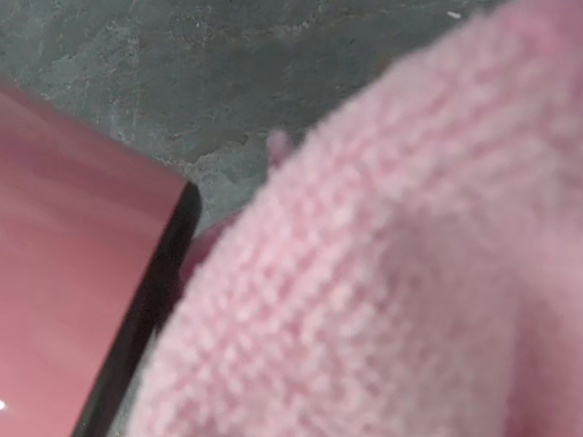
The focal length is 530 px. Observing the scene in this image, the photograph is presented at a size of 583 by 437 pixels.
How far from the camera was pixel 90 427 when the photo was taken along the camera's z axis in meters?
0.073

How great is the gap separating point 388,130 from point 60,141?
5.8 cm

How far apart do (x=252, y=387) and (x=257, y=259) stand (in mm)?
11

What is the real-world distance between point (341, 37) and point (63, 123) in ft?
0.525

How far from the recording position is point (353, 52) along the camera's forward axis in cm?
22.2

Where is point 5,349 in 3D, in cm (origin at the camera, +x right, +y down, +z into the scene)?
(-4.1, 1.7, 7.0)

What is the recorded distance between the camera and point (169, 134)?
10.83 inches

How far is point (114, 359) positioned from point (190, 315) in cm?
2.9

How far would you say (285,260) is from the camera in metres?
0.048

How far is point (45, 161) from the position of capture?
0.261 feet

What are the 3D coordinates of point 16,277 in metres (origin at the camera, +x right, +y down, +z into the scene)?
(-0.039, 0.008, 0.071)

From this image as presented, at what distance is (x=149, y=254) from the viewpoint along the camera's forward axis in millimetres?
78

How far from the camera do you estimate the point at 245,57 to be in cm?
25.7

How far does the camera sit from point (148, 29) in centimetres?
31.0

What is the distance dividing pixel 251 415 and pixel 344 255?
16 mm

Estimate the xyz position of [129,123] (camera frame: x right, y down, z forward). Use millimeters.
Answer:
(-93, -49, 297)

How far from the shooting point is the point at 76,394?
0.071 meters
